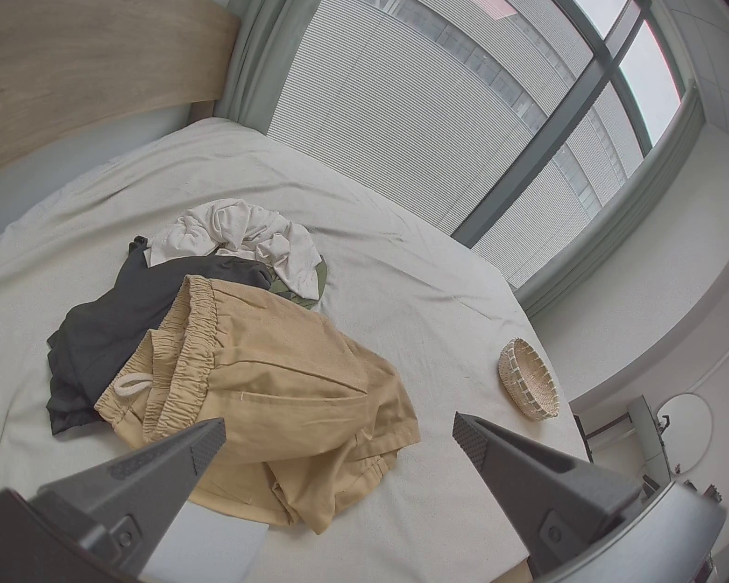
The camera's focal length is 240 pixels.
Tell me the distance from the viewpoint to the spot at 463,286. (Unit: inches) Looks like 37.9 inches.
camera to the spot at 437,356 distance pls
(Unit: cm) It's 55.5 centimeters away.
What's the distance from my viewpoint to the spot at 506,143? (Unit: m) 1.213 meters.
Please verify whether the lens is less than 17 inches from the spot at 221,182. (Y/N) N
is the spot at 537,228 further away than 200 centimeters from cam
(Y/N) N
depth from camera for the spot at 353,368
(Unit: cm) Looks like 28.2 centimeters.
